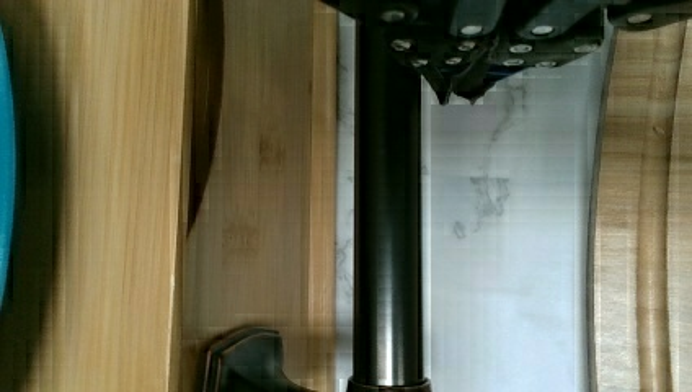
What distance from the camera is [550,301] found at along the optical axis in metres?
0.202

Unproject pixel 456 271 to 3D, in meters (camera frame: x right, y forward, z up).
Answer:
(0.043, 0.214, -0.034)

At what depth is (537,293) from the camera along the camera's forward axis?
0.204 m

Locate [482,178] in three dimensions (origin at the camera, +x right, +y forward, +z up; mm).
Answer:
(55, 215, 5)

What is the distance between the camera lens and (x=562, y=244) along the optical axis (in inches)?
8.01

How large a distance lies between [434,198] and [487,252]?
0.103ft

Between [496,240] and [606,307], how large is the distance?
0.047 metres

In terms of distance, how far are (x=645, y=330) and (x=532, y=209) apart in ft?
0.197

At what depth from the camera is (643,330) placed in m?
0.189

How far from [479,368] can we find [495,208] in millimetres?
66

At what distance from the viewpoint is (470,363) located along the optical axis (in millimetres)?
208

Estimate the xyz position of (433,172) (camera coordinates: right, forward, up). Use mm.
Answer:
(35, 221, 8)

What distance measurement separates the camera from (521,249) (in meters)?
0.208

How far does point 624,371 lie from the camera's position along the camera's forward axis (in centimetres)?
19.0

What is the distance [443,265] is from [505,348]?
0.041 m

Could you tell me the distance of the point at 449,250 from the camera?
0.216 metres

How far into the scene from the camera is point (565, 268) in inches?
7.95
